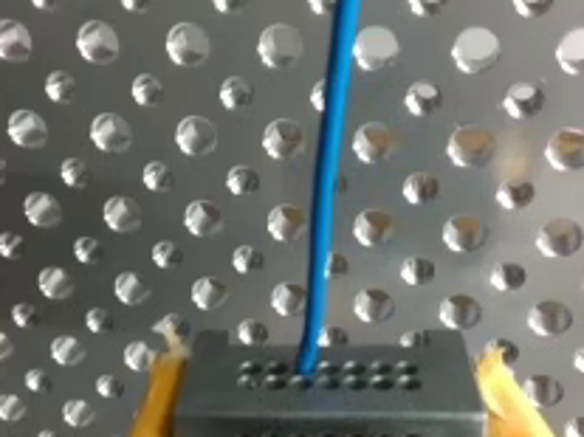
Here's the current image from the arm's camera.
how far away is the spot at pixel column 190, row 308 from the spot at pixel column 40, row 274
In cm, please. Approximately 3.9 cm.
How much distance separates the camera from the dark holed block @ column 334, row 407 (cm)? Around 10.2 cm.
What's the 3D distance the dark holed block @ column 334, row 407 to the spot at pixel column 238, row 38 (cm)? 10.0 cm
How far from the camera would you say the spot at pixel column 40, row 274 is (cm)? It's 21.4 cm away.
